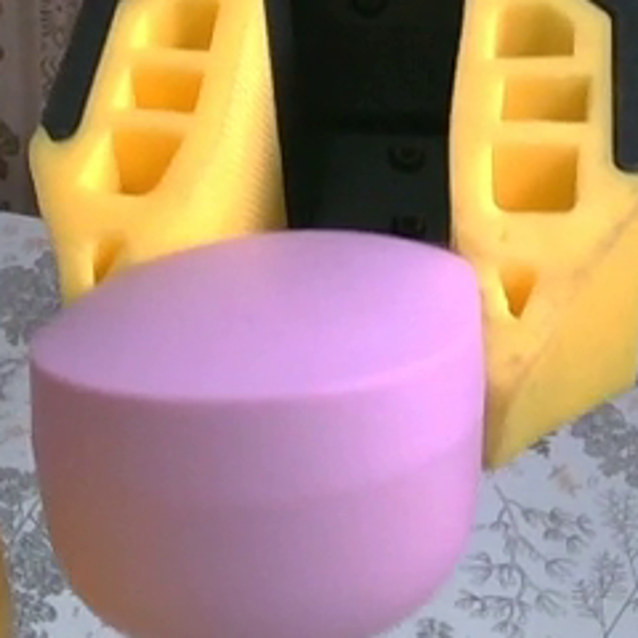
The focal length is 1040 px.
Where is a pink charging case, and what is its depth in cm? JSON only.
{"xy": [261, 405], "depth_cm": 7.3}
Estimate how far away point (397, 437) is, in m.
0.077
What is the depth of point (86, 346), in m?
0.084
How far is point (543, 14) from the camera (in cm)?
13.8
